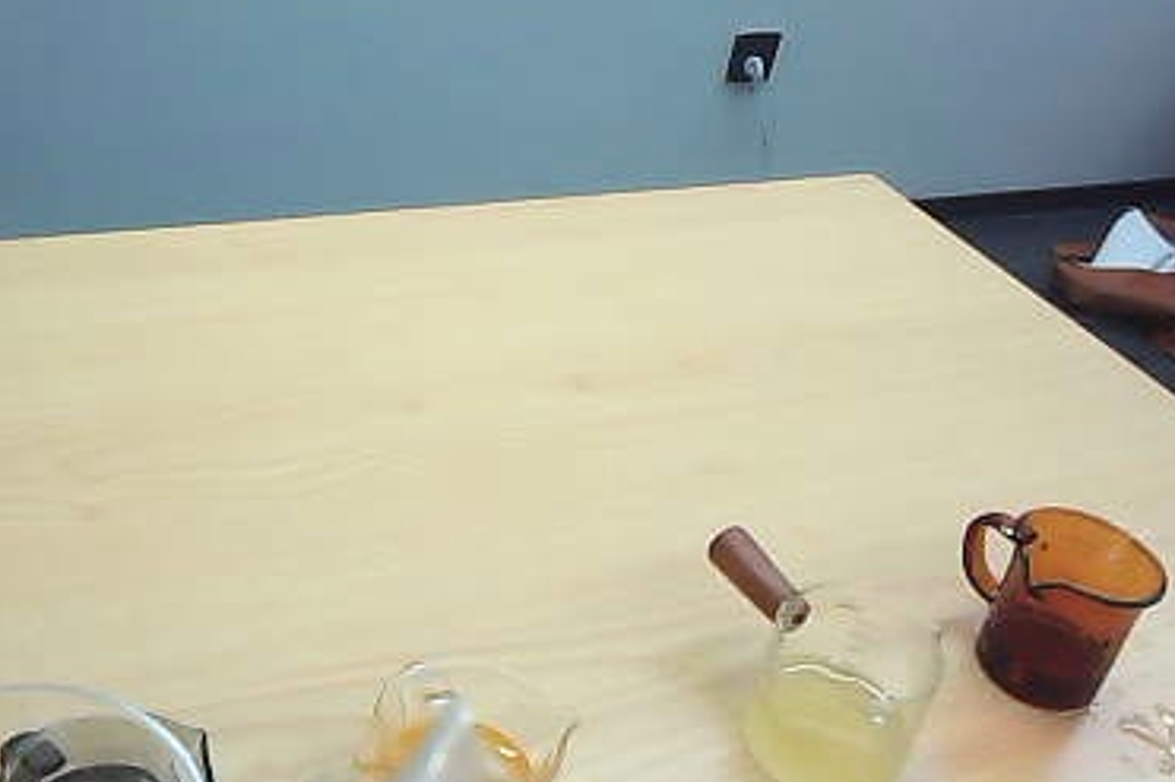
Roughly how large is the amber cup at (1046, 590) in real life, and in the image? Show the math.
Real size ~ 7.9 cm
Opposite edges: (987, 677), (1096, 517)
Size in pixels = sqrt((1096 - 987)**2 + (677 - 517)**2) = 194 px
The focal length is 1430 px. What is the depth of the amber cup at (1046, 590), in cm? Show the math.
Distance = focal length * real size / size in pixels = 1430 * 7.9 / 194 = 58.2 cm
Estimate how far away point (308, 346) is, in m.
0.729
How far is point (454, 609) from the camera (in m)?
0.581
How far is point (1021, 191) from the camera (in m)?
2.902
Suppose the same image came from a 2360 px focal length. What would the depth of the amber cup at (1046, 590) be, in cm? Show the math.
Distance = focal length * real size / size in pixels = 2360 * 7.9 / 194 = 96.1 cm
